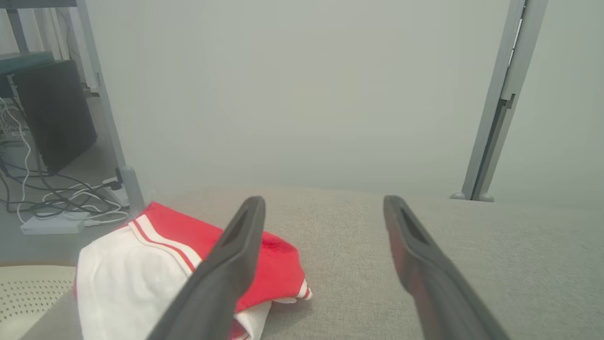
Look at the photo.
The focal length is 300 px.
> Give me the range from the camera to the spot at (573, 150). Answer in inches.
25.9 in
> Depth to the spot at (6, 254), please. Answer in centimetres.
96.9 cm
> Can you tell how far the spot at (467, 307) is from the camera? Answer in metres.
0.061 m
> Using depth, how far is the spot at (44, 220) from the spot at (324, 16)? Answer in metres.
1.177 m
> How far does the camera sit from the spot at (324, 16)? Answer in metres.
0.658 m
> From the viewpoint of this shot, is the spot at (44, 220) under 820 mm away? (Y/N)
N
